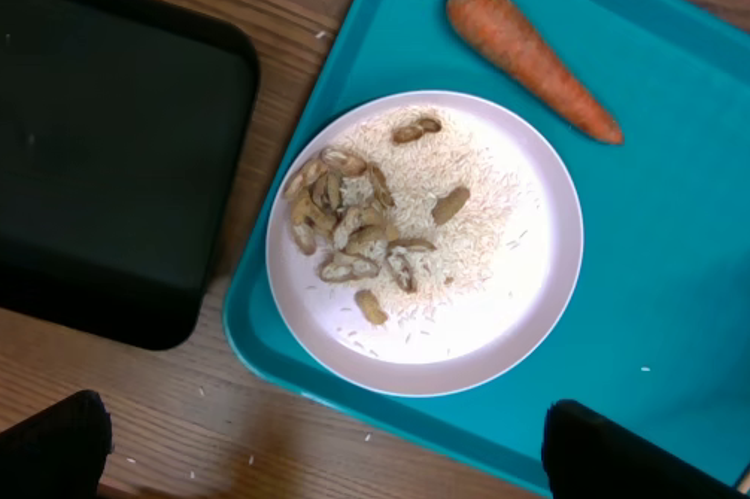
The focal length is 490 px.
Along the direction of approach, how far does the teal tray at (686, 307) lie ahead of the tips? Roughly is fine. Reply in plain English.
To be level with the teal tray, the gripper must still advance 8 in.

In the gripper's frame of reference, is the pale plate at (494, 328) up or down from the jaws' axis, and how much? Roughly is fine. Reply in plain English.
For the arm to point straight at the pale plate at (494, 328), its up/down shift in the gripper's frame is 4 in down.

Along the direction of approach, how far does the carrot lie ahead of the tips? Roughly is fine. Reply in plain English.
To be level with the carrot, the gripper must still advance 8 in.

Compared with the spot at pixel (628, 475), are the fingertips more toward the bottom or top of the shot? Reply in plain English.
The fingertips are closer to the top edge than the spot at pixel (628, 475).

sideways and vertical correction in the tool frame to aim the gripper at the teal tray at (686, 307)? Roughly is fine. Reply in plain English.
Aligning the claw with the teal tray at (686, 307) in the gripper frame takes 9 in right and 4 in down.

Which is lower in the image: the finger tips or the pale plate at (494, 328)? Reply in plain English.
The finger tips are lower in the image.

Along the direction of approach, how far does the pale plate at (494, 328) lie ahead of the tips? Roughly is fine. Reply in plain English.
To be level with the pale plate, the gripper must still advance 7 in.

